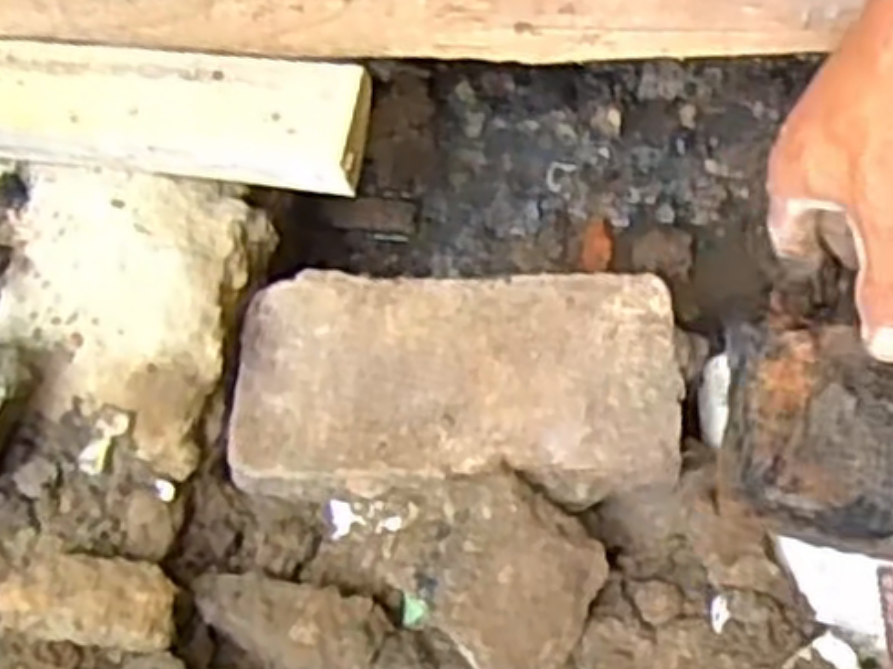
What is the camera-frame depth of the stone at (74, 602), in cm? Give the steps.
Opposite edges: (0, 590), (173, 615)
True size across the view ≈ 7.9 cm
Apparent size = sqrt((173 - 0)^2 + (615 - 590)^2) = 175 px
Focal length ≈ 1240 px
Depth = focal length * true size / apparent size = 1240 * 7.9 / 175 = 56.0 cm
